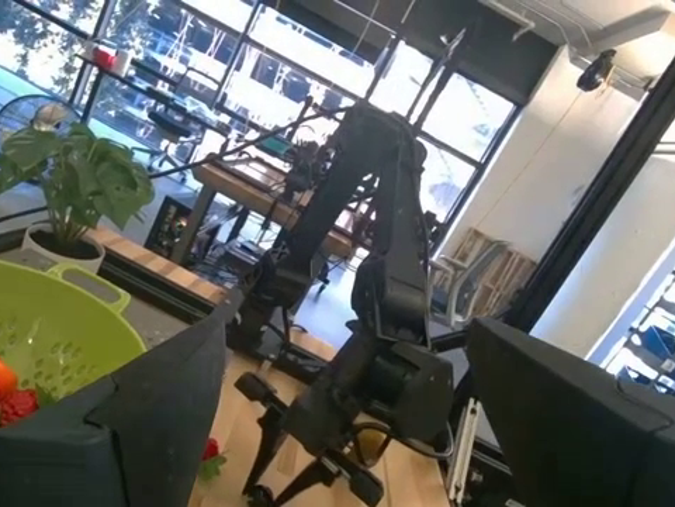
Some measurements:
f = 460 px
gripper lateral delta to the strawberry at <18, 406> - left: 17cm
EE-frame vertical error the strawberry at <18, 406> - down: 11cm
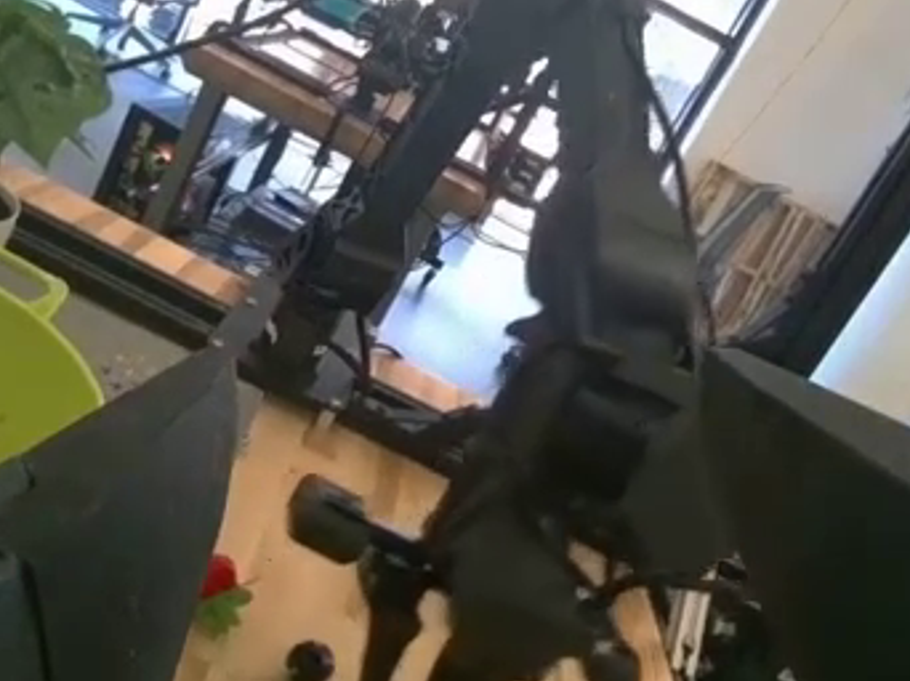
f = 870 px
gripper lateral delta to the dark round berry at <307, 658> - left: 6cm
EE-frame vertical error the dark round berry at <307, 658> - down: 32cm
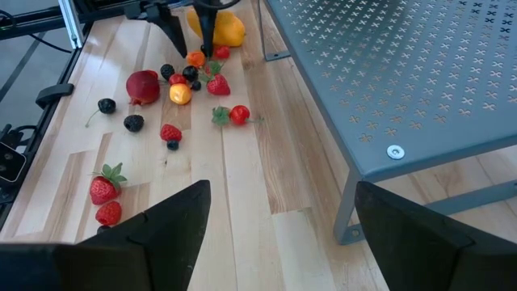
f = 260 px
gripper lateral delta to the small orange round fruit at <180, 94> - left: 13cm
EE-frame vertical error the small red strawberry at <221, 52> - up: 5cm
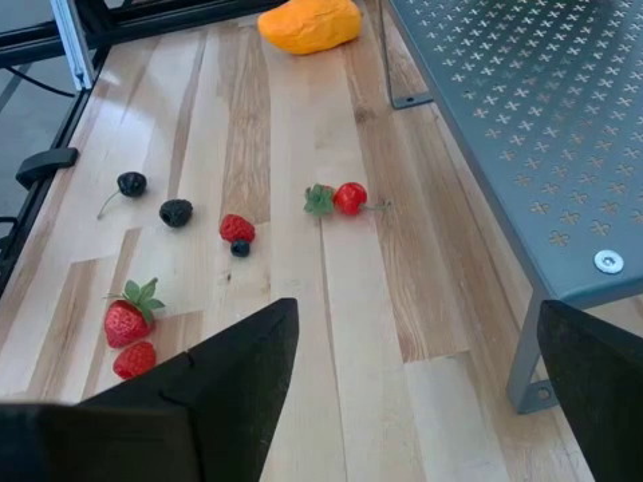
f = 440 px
gripper lateral delta to the small red fruit at <129, 319> - left: 18cm
EE-frame vertical error the small red fruit at <129, 319> - down: 10cm
